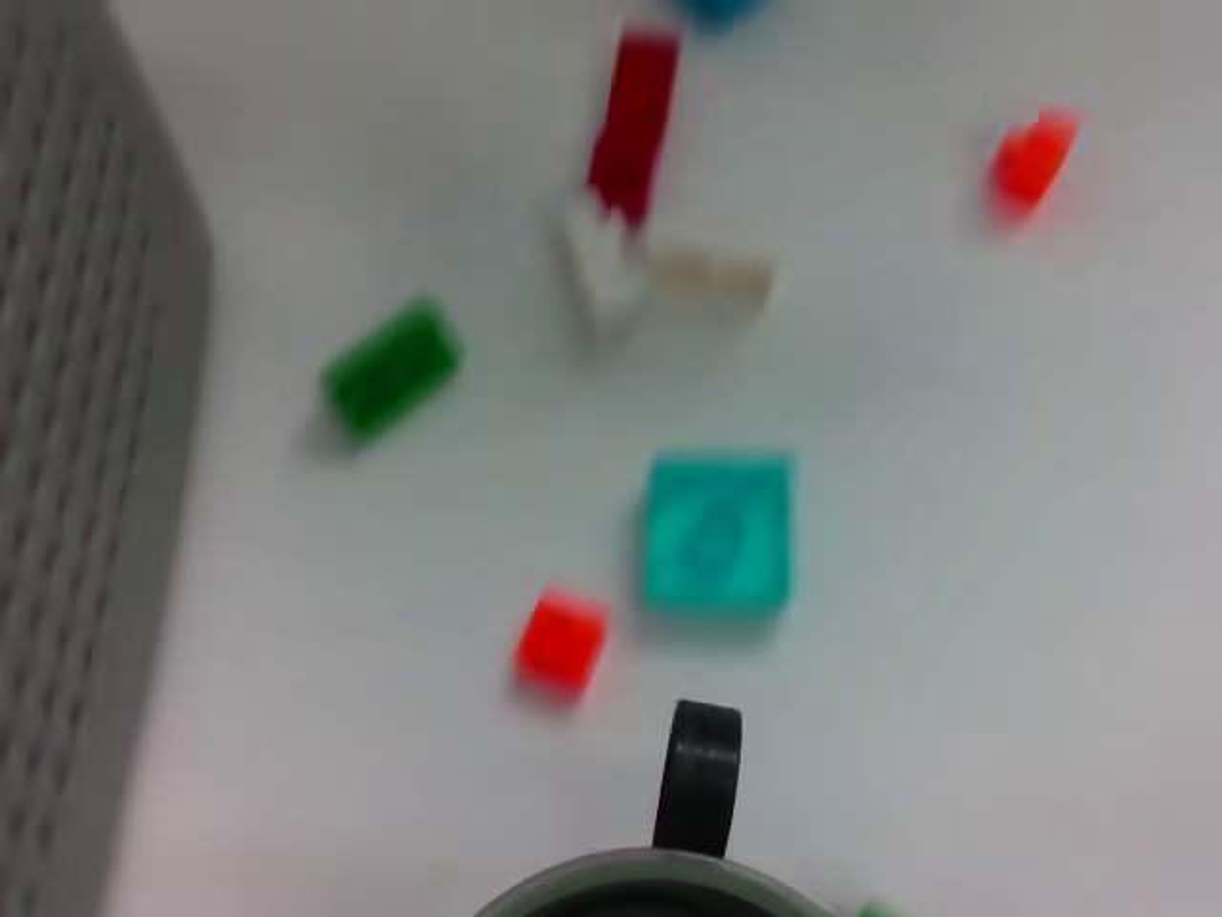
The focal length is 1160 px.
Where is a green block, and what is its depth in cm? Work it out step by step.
Position in the image: (392, 369)
Edges: (332, 415), (452, 327)
Span in the image = √((452 − 332)² + (415 − 327)²) = 149 px
Physical span ≈ 3.7 cm
Depth = focal length × physical span ÷ span in the image = 1160 × 3.7 ÷ 149 = 28.8 cm
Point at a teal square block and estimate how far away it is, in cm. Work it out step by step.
Position in the image: (716, 537)
Edges: (641, 534), (792, 537)
Span in the image = √((792 − 641)² + (537 − 534)²) = 151 px
Physical span ≈ 3.4 cm
Depth = focal length × physical span ÷ span in the image = 1160 × 3.4 ÷ 151 = 26.1 cm
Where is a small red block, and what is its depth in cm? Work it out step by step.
Position in the image: (564, 640)
Edges: (545, 685), (579, 598)
Span in the image = √((579 − 545)² + (685 − 598)²) = 93 px
Physical span ≈ 2.1 cm
Depth = focal length × physical span ÷ span in the image = 1160 × 2.1 ÷ 93 = 26.2 cm
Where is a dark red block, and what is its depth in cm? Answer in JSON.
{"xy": [634, 125], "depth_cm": 31.4}
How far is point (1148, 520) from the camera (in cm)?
25.5
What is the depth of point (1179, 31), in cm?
30.5
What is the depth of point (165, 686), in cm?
25.7
